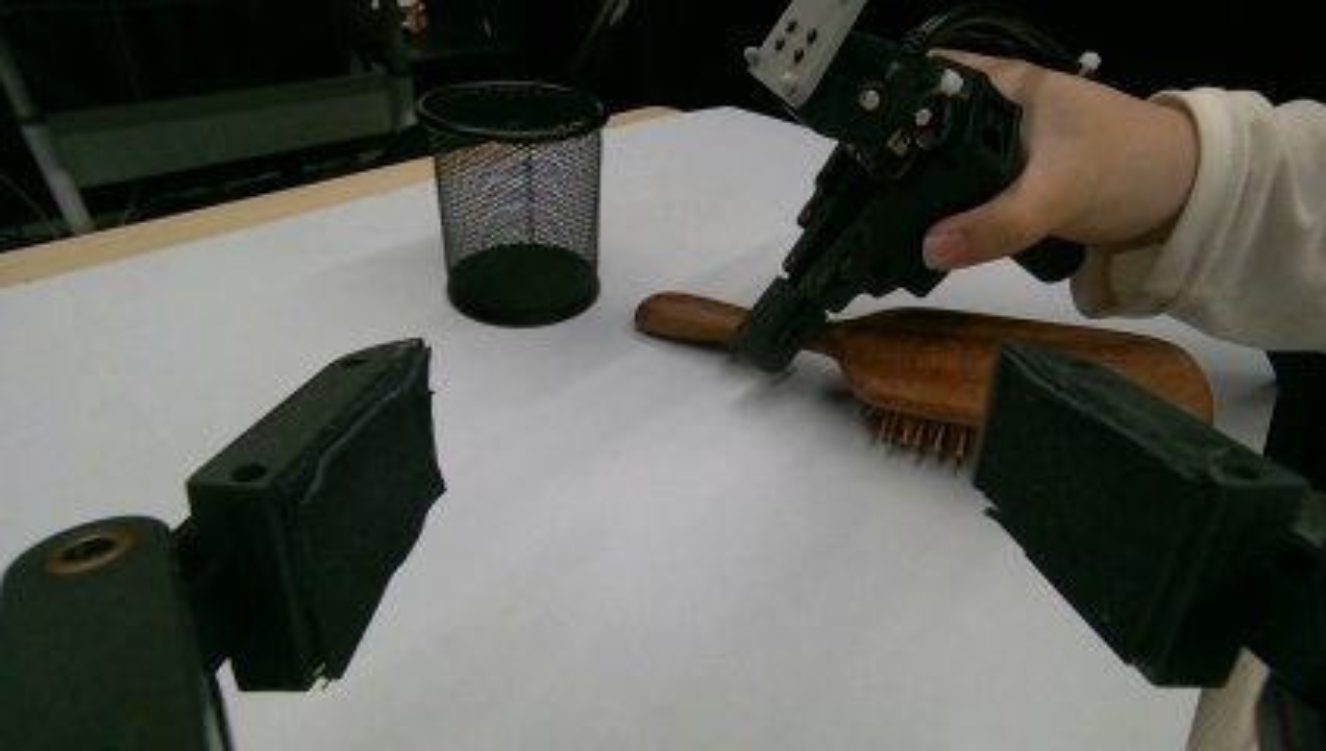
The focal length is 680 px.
- To widen the gap between the cup and the wooden hairbrush, which way in the picture should the cup be slid, right or left?
- left
- Tallying items from right to left across the image, does the wooden hairbrush get tallied before the cup?
- yes
